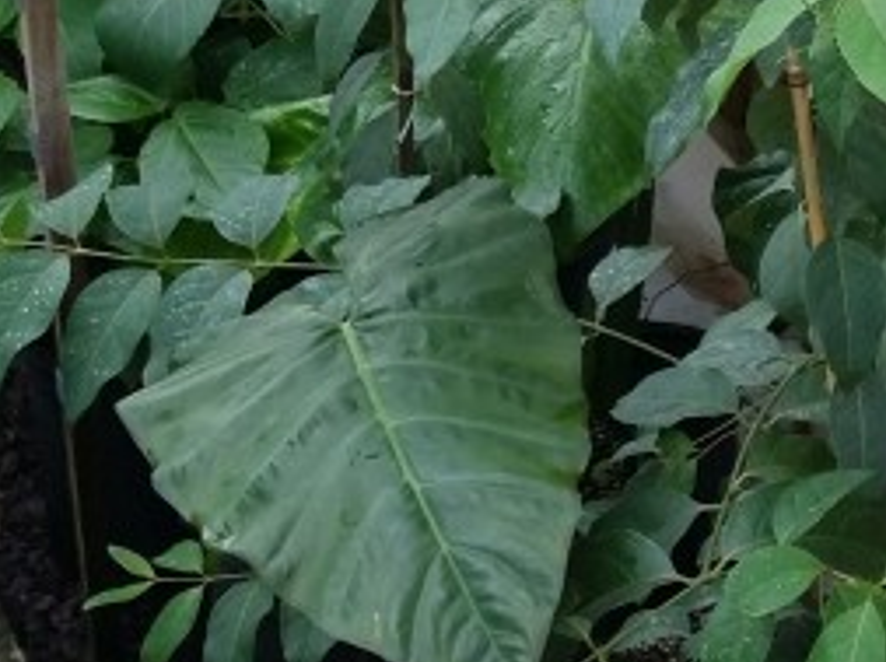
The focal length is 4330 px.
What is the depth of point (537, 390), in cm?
257.5
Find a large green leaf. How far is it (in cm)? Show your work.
Location: (397, 443)
Edges: (372, 653), (421, 197)
Size in the image = √((421 - 372)² + (653 - 197)²) = 459 px
Physical size ≈ 26.9 cm
Distance from the camera = focal length × physical size / size in the image = 4330 × 26.9 / 459 = 253.8 cm
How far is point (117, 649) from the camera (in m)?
3.39
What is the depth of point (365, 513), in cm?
250.4
